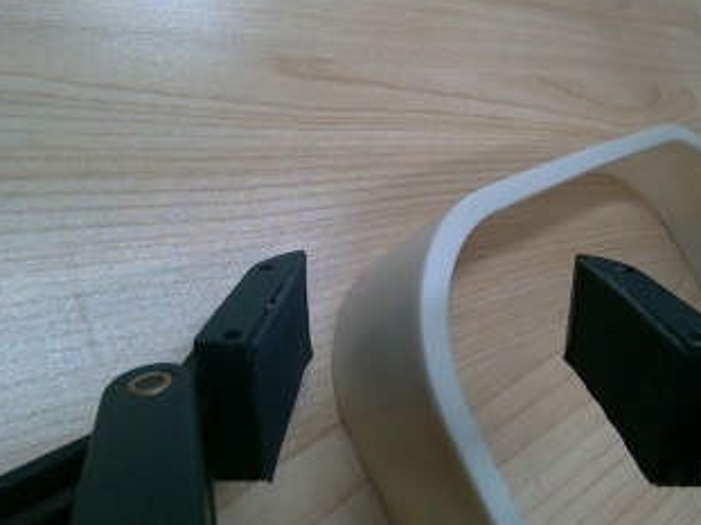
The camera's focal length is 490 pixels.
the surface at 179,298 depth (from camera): 10 cm.
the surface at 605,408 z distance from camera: 8 cm.
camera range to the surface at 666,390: 6 cm.
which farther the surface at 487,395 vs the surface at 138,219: The surface at 487,395.
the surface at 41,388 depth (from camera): 9 cm.
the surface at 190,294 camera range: 10 cm.
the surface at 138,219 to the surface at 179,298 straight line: 2 cm.
